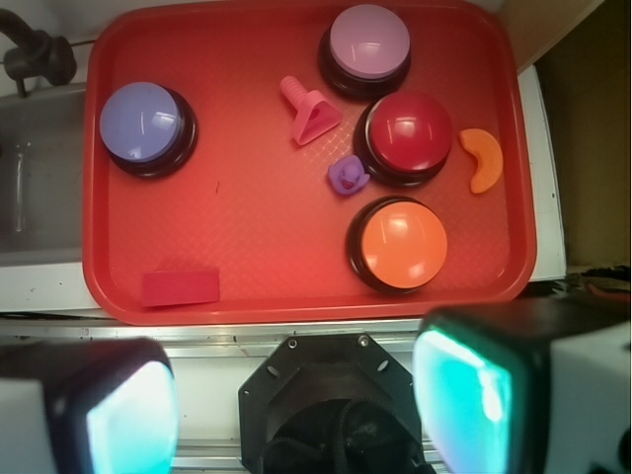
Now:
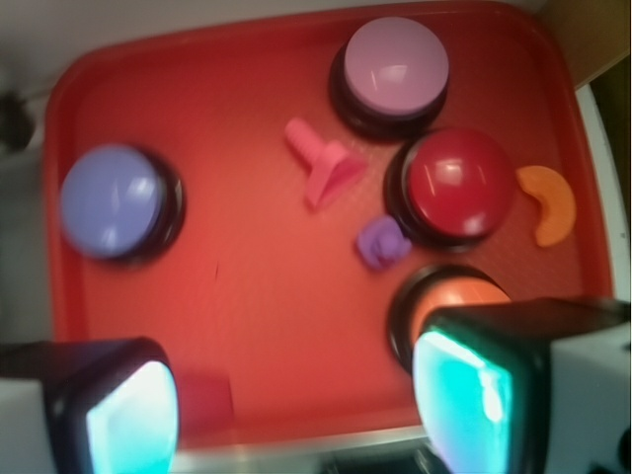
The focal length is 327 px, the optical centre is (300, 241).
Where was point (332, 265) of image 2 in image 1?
[307, 191]
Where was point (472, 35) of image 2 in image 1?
[436, 25]
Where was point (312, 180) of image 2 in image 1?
[296, 121]
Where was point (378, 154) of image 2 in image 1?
[352, 110]
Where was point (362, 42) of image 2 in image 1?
[344, 21]
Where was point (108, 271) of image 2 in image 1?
[129, 182]
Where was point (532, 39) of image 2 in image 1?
[485, 32]
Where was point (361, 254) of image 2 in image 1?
[331, 182]
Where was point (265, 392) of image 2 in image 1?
[246, 285]
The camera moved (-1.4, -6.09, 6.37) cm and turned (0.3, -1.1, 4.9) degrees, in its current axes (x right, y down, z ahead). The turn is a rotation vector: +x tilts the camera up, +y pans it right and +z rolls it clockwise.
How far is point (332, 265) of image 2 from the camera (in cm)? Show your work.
Same point in image 1: (307, 191)
Lens distortion: small
With the camera's turn undone = (307, 191) rotated by (-0.3, 1.1, -4.9) degrees = (309, 192)
Parallax in y = 192 - 265 = -73 px
Pixels from centre = 192 - 241 = -49 px
Depth = (focal length * move down - pixels from centre * move ahead) / parallax = (327 * (-6.09) - (-49) * 6.37) / (-73) = (-1991.43 - (-312.13)) / (-73) = -1679.3 / (-73) = 23.0 cm
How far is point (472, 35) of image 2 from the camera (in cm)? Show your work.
Same point in image 1: (436, 25)
Lens distortion: too large to triangulate
Depth by eye ~ 24.7 cm
